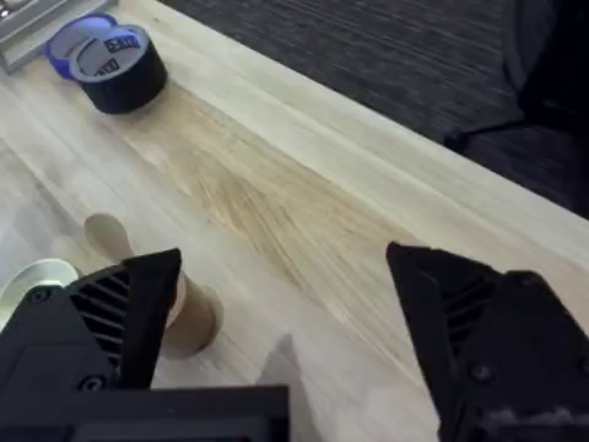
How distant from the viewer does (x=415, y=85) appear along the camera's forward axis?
161.2 cm

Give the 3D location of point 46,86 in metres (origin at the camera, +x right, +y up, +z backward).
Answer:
(-0.313, 0.170, -0.553)

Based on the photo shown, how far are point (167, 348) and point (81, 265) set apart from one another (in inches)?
5.36

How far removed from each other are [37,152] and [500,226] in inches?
18.67

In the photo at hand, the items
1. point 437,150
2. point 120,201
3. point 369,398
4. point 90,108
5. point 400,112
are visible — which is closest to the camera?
point 369,398

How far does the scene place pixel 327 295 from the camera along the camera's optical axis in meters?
0.349

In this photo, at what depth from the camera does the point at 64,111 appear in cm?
52.0

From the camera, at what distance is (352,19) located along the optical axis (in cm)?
185.6

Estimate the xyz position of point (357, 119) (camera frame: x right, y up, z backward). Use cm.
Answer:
(6.0, 9.7, -42.9)

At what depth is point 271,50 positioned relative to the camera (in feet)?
6.079

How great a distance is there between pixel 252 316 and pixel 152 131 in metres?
0.241

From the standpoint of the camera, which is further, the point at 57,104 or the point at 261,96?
the point at 57,104

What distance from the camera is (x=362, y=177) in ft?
1.299

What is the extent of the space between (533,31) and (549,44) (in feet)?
0.566

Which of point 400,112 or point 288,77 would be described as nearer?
point 288,77

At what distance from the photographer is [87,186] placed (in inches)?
17.81

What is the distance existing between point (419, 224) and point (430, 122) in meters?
1.254

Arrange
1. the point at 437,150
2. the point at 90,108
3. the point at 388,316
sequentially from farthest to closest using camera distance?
the point at 90,108 → the point at 437,150 → the point at 388,316

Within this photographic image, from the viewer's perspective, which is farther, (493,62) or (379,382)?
(493,62)

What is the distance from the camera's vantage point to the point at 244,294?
361mm

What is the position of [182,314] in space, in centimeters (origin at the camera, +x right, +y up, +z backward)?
(-7.6, -6.4, -30.4)

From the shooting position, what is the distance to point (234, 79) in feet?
1.613
